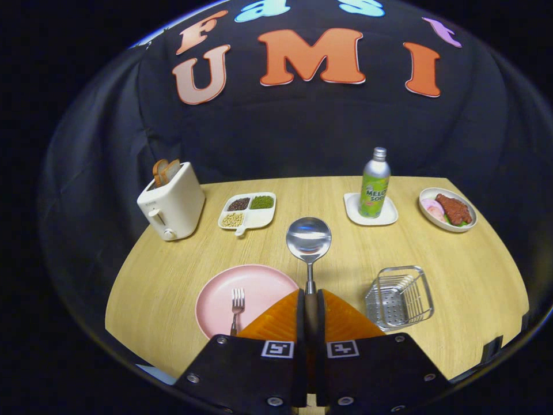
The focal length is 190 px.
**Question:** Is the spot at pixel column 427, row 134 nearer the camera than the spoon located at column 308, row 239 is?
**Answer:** No

